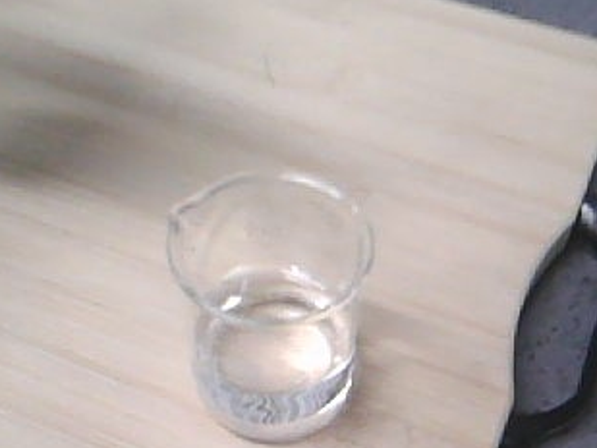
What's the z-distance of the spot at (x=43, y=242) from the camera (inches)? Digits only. 12.0
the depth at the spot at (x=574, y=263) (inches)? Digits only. 12.7
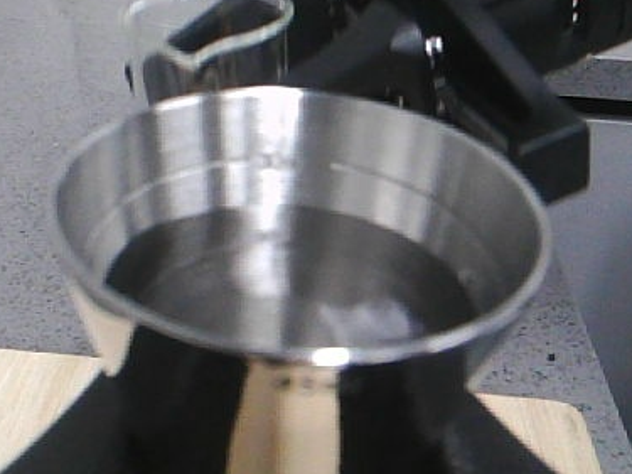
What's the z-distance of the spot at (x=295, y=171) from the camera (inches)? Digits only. 4.6
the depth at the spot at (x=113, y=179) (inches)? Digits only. 4.1
